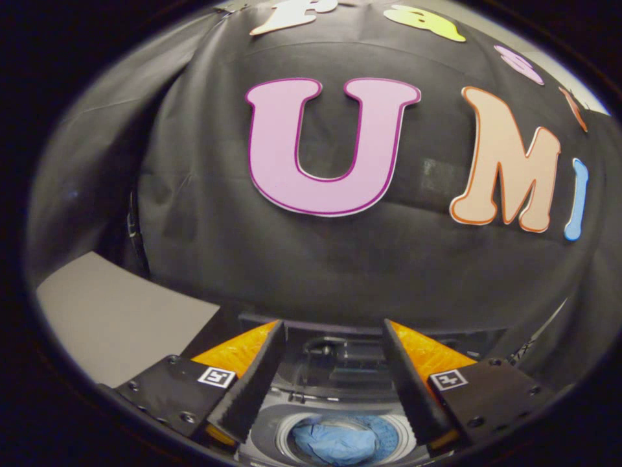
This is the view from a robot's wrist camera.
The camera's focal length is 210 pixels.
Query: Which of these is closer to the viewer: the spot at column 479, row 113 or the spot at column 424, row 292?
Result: spot at column 479, row 113
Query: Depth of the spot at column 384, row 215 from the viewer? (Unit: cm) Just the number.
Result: 31.6
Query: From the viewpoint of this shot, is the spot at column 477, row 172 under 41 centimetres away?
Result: yes
